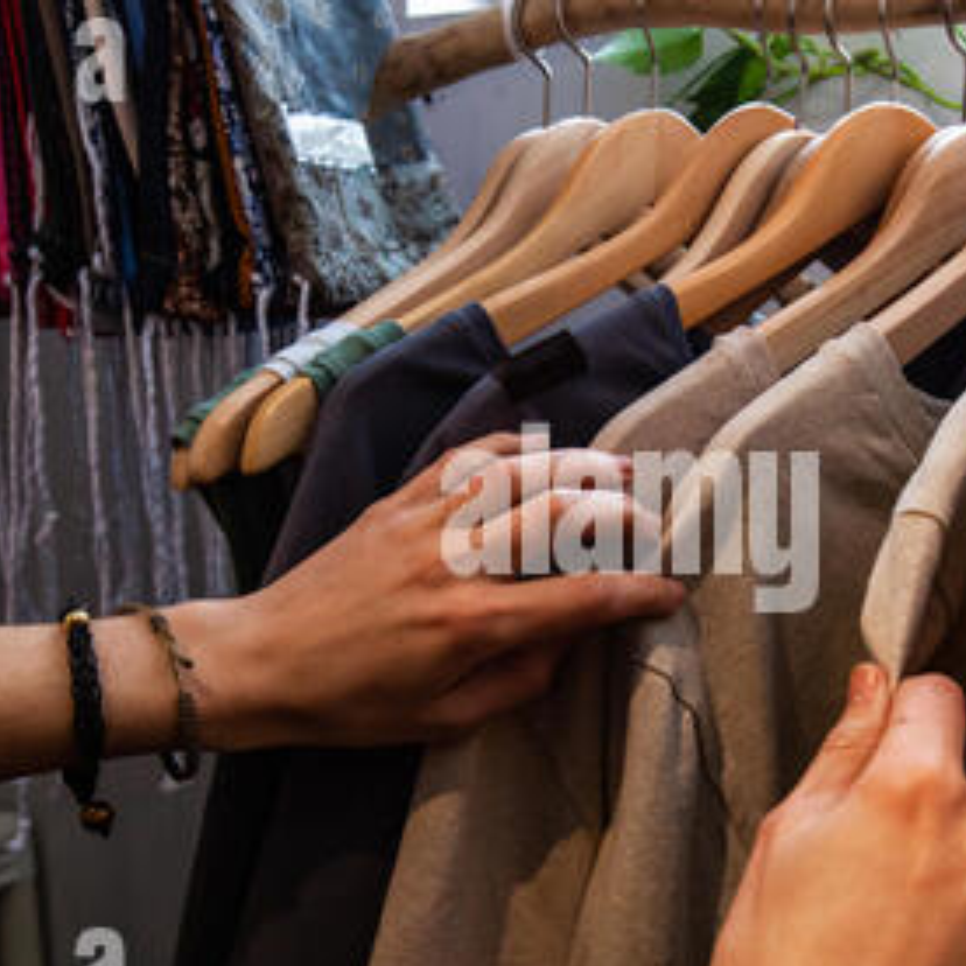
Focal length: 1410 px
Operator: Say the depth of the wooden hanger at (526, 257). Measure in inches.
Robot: Approx. 26.1 in
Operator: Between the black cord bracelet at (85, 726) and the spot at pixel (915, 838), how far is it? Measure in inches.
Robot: Approx. 12.6 in
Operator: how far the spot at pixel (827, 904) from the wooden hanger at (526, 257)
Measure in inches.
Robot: Approx. 15.1 in
